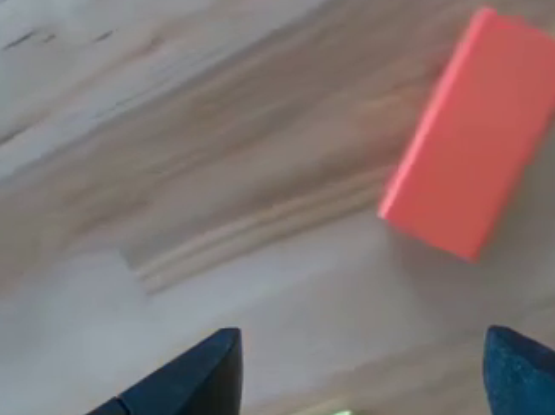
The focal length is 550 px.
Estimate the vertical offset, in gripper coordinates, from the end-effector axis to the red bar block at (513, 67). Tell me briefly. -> Shift 51 mm up.
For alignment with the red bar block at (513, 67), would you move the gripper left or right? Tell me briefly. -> The answer is right.
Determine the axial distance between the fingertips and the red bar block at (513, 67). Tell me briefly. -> Still 55 mm.
